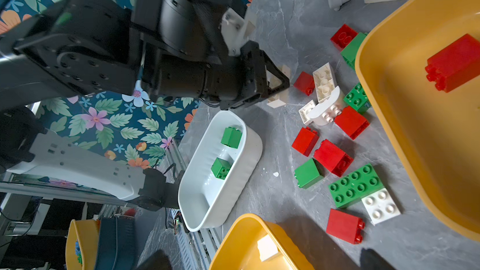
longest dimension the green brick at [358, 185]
6.0 centimeters
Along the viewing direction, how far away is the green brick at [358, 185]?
24.7 centimeters
